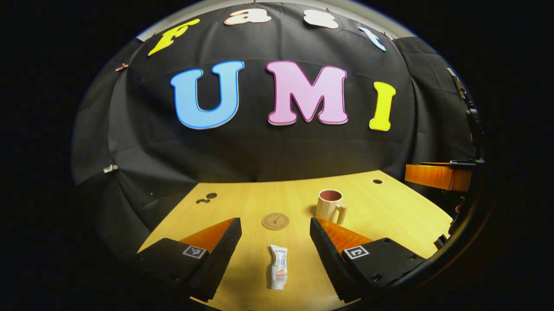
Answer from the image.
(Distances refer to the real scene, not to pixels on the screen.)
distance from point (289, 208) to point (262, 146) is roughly 12.2 inches
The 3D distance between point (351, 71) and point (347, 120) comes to 11.2 inches.
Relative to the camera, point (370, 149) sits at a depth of 24.5 inches.
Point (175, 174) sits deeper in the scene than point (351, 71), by 5.4 inches.
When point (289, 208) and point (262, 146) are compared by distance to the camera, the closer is point (289, 208).
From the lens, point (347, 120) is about 21.8 inches away.
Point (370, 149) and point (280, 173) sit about 20.0 inches from each other.
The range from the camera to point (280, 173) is 26.0 inches.
